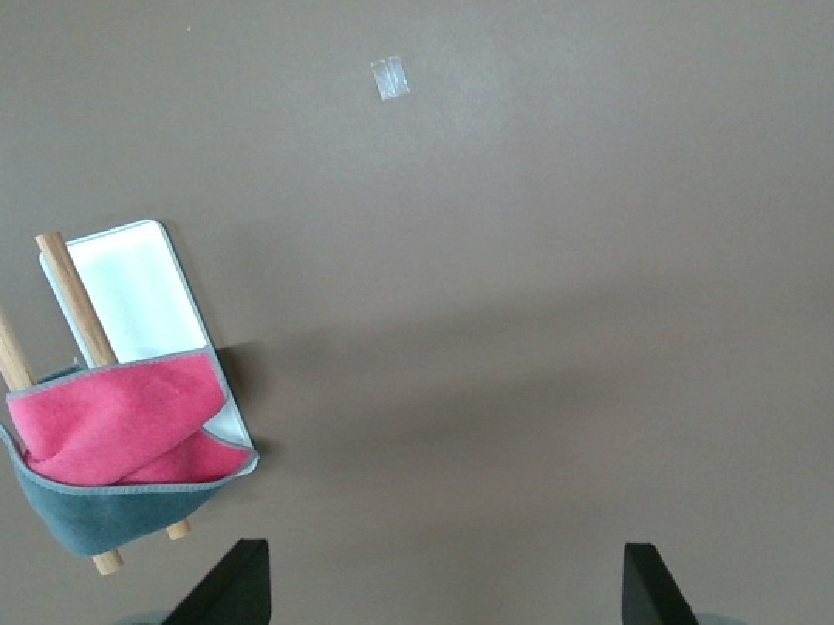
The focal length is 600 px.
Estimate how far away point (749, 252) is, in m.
0.529
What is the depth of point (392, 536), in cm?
57.9
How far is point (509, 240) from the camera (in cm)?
52.0
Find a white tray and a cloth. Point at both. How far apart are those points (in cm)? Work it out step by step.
White tray: pixel (130, 269), depth: about 51.3 cm
Cloth: pixel (119, 460), depth: about 41.7 cm
Difference across the image: about 15.1 cm
Depth difference = 51.3 - 41.7 = 9.6 cm
Total distance = sqrt(difference across the image^2 + depth difference^2) = sqrt(15.1^2 + 9.6^2) = 17.9 cm
